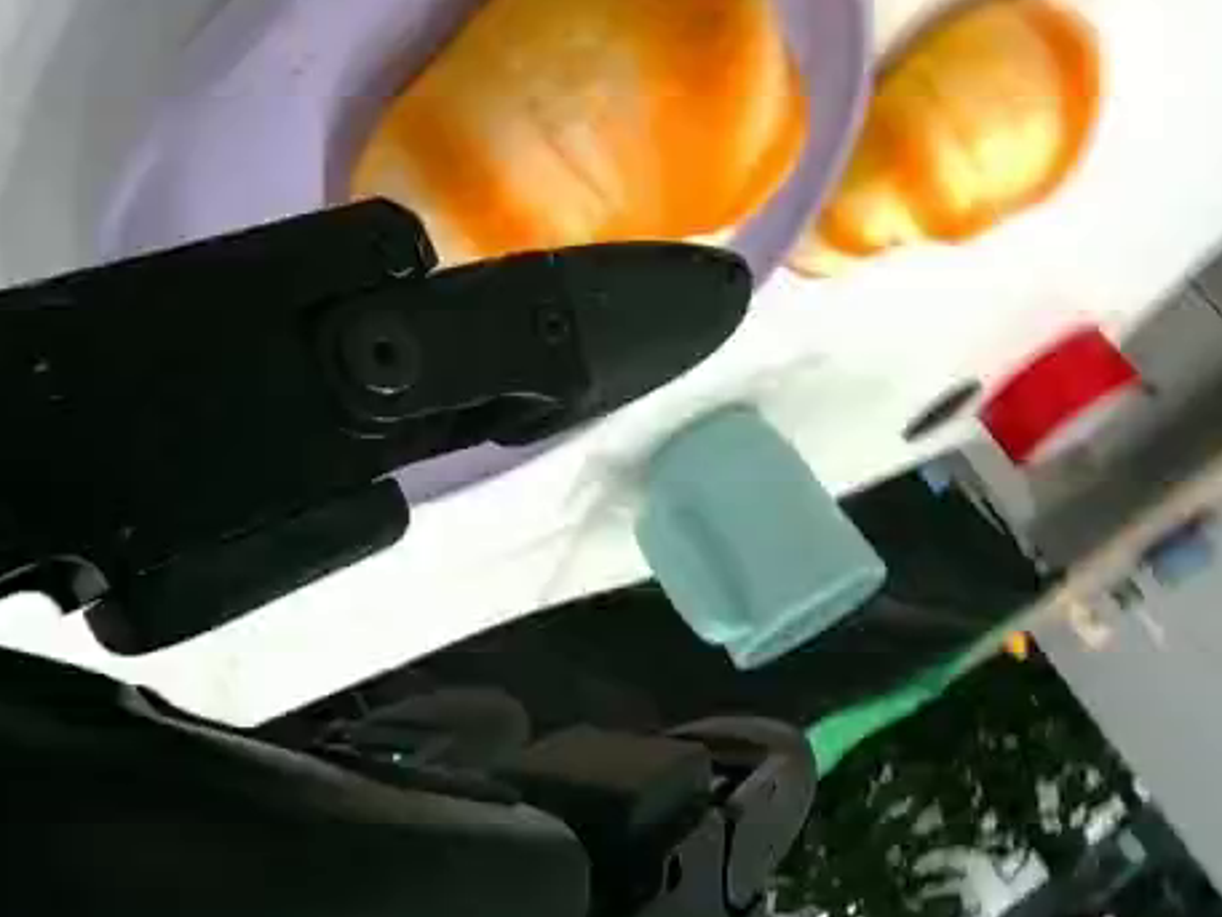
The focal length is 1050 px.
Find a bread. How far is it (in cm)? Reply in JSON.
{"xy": [616, 100], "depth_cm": 19.5}
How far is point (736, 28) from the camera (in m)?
0.199
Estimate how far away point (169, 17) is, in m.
0.174
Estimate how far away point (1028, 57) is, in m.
0.288
